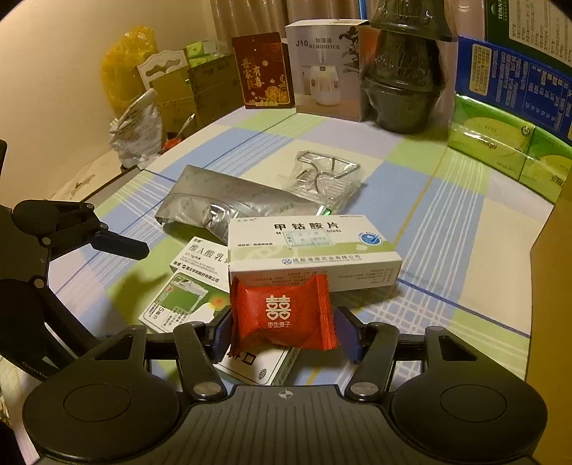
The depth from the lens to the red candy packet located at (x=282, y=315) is 136 millimetres.
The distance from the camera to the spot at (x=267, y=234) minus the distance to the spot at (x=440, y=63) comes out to -85 millimetres.
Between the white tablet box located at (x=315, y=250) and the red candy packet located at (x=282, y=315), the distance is 59 millimetres.
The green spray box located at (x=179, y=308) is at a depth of 181 millimetres.
